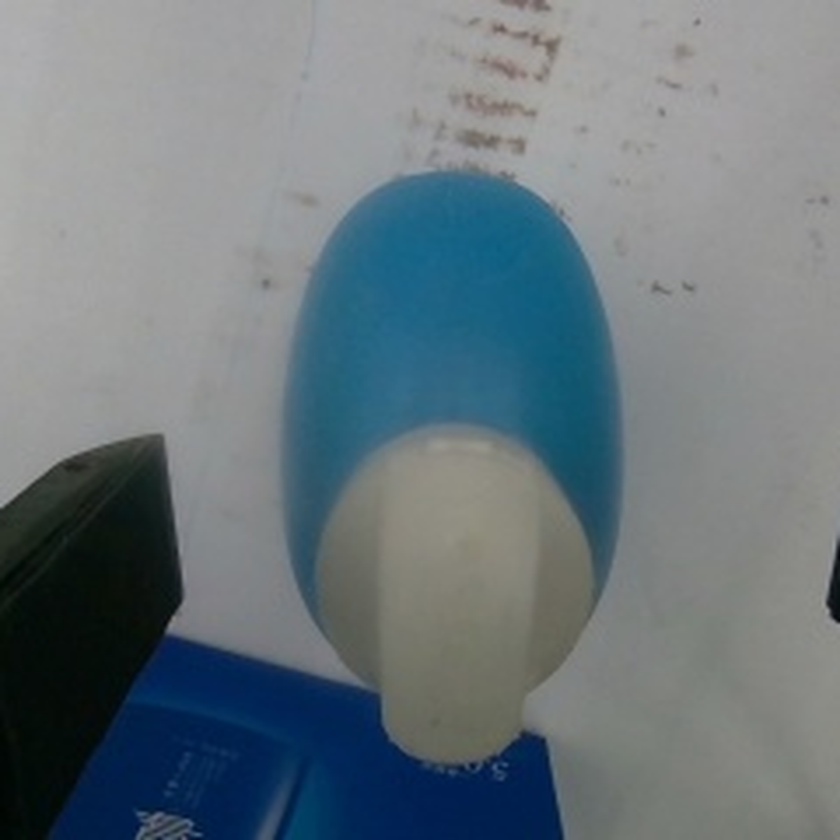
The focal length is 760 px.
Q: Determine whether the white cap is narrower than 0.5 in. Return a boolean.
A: False
